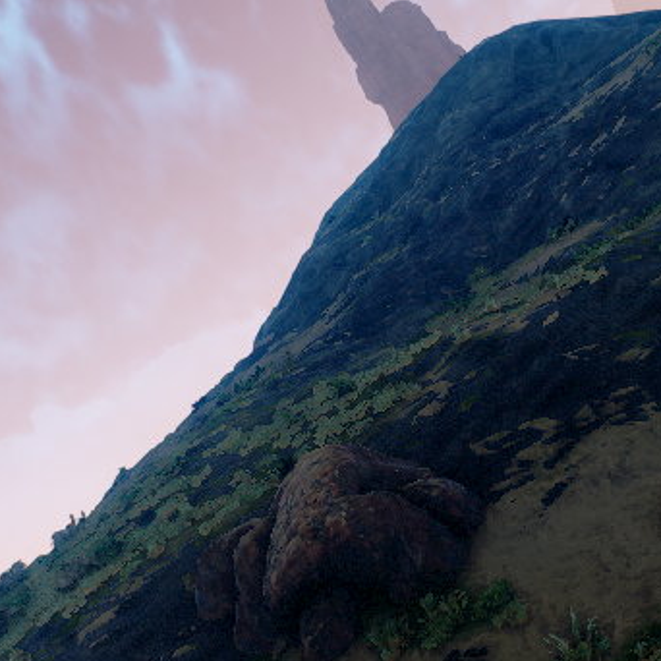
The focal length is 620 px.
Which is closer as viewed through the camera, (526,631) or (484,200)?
(526,631)

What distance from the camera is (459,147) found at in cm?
3660

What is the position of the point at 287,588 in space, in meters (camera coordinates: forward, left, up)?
(9.74, 0.69, -4.20)

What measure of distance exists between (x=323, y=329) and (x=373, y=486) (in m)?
19.1

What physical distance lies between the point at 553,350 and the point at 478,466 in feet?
11.9

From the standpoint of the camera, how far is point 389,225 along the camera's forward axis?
3593cm

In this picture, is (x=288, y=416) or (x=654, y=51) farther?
(x=654, y=51)

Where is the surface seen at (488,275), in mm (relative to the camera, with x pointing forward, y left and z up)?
(24358, -6306, 2117)

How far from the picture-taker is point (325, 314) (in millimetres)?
34222

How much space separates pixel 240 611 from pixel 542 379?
7535 millimetres

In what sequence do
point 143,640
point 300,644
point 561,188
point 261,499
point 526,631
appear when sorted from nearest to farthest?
point 526,631 < point 300,644 < point 143,640 < point 261,499 < point 561,188

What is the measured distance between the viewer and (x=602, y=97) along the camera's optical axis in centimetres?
2766

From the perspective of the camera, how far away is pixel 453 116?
40.6m

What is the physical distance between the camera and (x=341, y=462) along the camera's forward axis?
11.1m

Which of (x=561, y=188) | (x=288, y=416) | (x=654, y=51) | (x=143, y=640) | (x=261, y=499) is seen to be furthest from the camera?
(x=654, y=51)

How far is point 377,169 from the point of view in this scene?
47.7 meters

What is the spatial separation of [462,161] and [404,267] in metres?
9.09

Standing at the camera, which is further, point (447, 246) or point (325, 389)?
point (447, 246)

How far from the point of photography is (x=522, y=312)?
50.8ft

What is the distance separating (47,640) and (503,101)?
35.0 m

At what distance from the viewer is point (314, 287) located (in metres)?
38.6

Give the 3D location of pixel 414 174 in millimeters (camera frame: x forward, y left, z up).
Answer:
(40669, -5569, 9785)

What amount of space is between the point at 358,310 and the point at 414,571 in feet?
68.3
